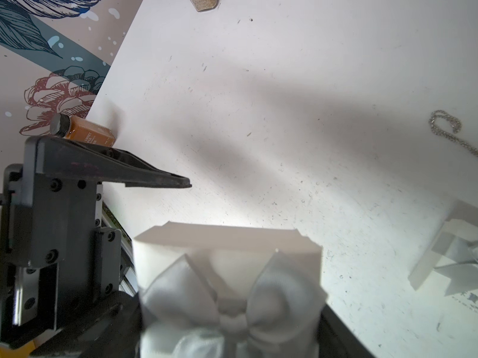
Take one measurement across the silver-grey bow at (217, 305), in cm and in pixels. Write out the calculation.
Real size ≈ 6.5 cm
Opposite edges: (143, 307), (324, 303)
Apparent size = √((324 - 143)² + (307 - 303)²) = 181 px
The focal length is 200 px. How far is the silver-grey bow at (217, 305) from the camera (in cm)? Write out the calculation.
Distance = focal length · real size / apparent size = 200 · 6.5 / 181 = 7.2 cm
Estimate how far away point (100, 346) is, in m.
0.060
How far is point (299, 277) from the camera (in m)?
0.067
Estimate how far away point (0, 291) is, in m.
0.119
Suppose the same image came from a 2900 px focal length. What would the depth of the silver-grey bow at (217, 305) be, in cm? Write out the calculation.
Distance = focal length · real size / apparent size = 2900 · 6.5 / 181 = 104.1 cm
